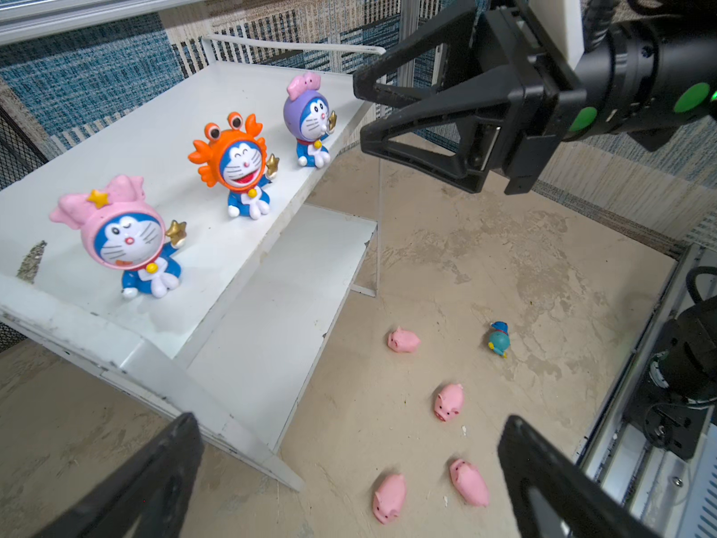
How far away from the viewer does the pigs at (389, 498) sit (millimeters)? Roughly is fine. Digits only.
350
Measure how far the surface at (476, 361) and the surface at (69, 339) are from each other. Answer in millimeters. Roughly is fine. Digits only.
469
Depth estimate for the surface at (124, 98), please. Answer in millimeters. Roughly is fine. Digits only.
470
What's the camera's distance to the surface at (615, 262) (millimeters)? Roughly is fine. Digits only.
567
Estimate the distance between the camera and the surface at (496, 121). Answer in millimeters. Roughly is fine. Digits only.
147
checking depth order, the surface at (69, 339) or the surface at (476, 361) nearer the camera?
surface at (69, 339)
Distance of the surface at (249, 17) from the lens (millimeters)? Roughly is fine. Digits only.
527
I want to know how far the surface at (633, 165) is from the camera. Answer in millimeters. Roughly is fine. Digits only.
591
